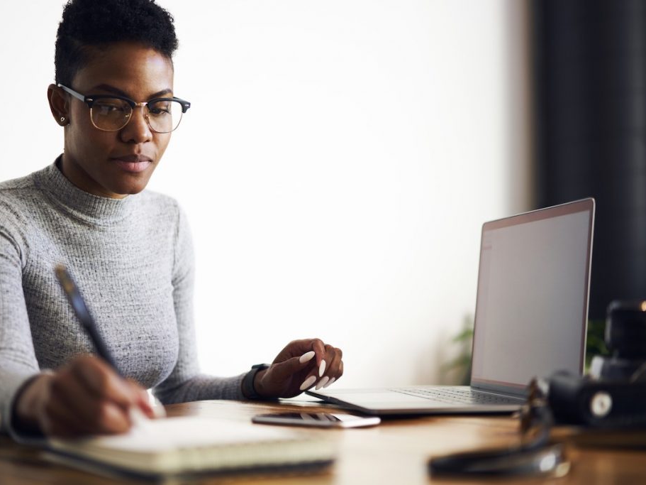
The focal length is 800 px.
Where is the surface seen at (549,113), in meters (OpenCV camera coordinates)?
(1.08, -0.61, 3.80)

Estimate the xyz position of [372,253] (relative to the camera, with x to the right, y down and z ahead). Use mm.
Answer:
(208, 47, 3346)

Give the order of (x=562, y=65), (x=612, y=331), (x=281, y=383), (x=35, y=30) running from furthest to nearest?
(x=562, y=65) > (x=35, y=30) > (x=281, y=383) > (x=612, y=331)

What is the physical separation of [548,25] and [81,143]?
2.96 meters

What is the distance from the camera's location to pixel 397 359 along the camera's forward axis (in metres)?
3.43

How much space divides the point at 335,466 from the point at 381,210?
2705mm

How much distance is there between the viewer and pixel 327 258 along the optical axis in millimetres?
3174

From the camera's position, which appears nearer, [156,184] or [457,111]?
[156,184]

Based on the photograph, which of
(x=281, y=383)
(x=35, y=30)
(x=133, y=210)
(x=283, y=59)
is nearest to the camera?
(x=281, y=383)

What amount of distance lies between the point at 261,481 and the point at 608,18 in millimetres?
3324

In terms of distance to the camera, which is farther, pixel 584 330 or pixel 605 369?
pixel 584 330

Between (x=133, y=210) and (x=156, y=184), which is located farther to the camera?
(x=156, y=184)

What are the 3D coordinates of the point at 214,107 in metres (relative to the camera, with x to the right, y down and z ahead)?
(-0.38, -0.48, 2.82)

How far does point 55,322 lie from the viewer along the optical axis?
1372mm

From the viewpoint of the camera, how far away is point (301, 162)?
10.2 ft

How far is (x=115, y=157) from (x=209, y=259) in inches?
55.3

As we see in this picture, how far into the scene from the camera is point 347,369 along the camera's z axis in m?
3.20

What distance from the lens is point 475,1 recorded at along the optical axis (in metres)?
3.81

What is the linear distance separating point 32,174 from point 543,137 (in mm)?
3018

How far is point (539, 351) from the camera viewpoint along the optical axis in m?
1.25

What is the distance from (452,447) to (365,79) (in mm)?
2659

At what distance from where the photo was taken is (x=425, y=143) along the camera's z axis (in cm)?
358

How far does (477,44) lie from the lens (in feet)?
12.5
